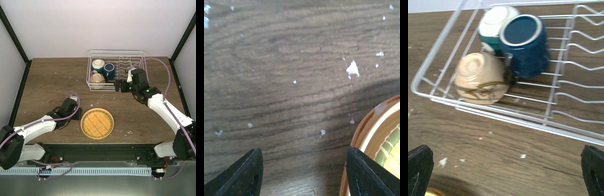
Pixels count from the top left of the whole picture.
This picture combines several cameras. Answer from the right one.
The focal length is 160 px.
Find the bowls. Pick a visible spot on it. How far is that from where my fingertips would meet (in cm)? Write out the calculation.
Where the fingertips would meet: pixel (506, 155), depth ≈ 9.5 cm
Bowls: pixel (481, 77), depth ≈ 28.3 cm
Forward = object depth − fingertip depth = 28.3 − 9.5 = 18.8 cm
Right of the fingertips ≈ -4.2 cm
Down from the fingertips ≈ -7.0 cm
Straight-line distance = √(forward² + right² + down²) = √(18.8² + (-4.2)² + (-7.0)²) = 20.5 cm
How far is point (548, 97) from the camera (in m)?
0.314
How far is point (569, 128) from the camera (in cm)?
27.9
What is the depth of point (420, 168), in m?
0.082
